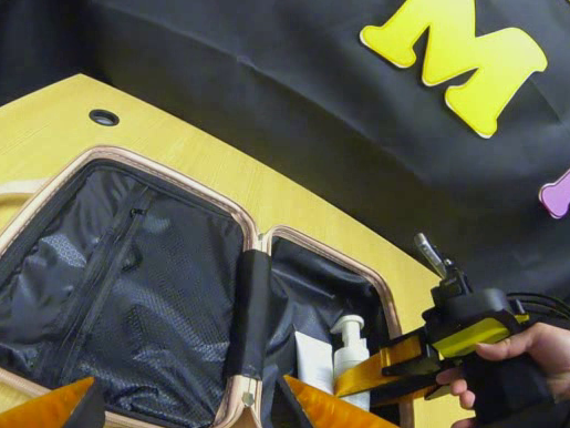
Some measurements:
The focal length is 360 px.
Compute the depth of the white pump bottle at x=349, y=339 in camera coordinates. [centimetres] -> Estimated at 39.6 centimetres.
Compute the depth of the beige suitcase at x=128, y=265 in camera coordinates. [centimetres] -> Estimated at 28.4 centimetres.
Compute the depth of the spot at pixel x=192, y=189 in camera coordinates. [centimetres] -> Estimated at 39.5 centimetres.
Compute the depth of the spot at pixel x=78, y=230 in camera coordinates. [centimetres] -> Estimated at 27.3 centimetres.
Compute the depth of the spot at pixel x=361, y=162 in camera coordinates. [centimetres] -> Estimated at 69.3 centimetres.
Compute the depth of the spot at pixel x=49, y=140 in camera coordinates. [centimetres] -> Estimated at 38.6 centimetres.
